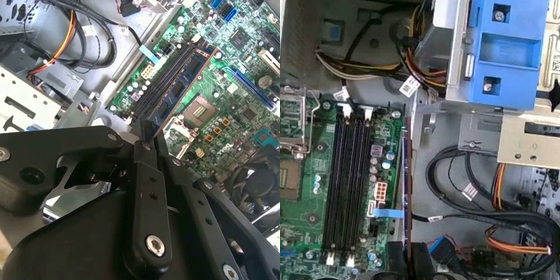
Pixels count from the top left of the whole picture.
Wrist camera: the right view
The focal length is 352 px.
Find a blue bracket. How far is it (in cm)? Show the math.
Position in the image: (508, 34)
Edges: (467, 32), (541, 42)
Span in the image = √((541 - 467)² + (42 - 32)²) = 75 px
Real span ≈ 4.5 cm
Depth = focal length × real span / span in the image = 352 × 4.5 / 75 = 21.1 cm
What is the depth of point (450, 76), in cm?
21.3
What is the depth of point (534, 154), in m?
0.223
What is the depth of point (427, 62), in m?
0.337
